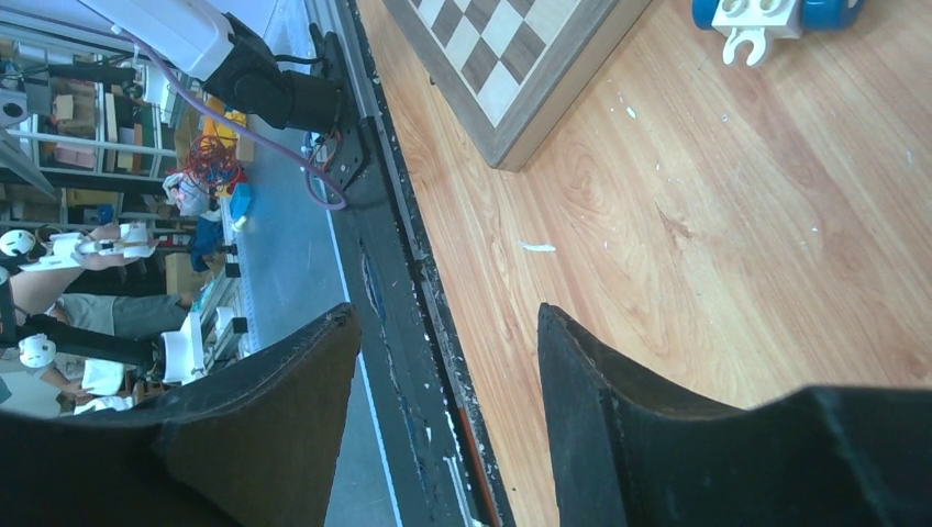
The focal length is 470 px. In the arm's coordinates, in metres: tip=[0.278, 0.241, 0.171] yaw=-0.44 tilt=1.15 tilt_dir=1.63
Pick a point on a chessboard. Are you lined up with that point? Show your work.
Chessboard: at (512, 54)
Going straight down, the gripper lands at: (671, 302)
Error right in the picture ≈ -0.089 m
Error up in the picture ≈ 0.165 m
Picture right, in the arm's axes = (cos(yaw), sin(yaw)) = (cos(-0.44), sin(-0.44)) = (0.905, -0.426)
Picture up, in the arm's axes = (-sin(yaw), cos(yaw)) = (0.426, 0.905)
Move = error right × picture right + error up × picture up = -0.089 × (0.905, -0.426) + 0.165 × (0.426, 0.905) = (-0.010, 0.187) m
New position = tip + move = (0.278, 0.241) + (-0.010, 0.187) = (0.268, 0.428) m
Distance to move = √((-0.010)² + 0.187²) = 0.187 m
Lined up (within 0.02 m)? 0.187 ≥ 0.02, so no
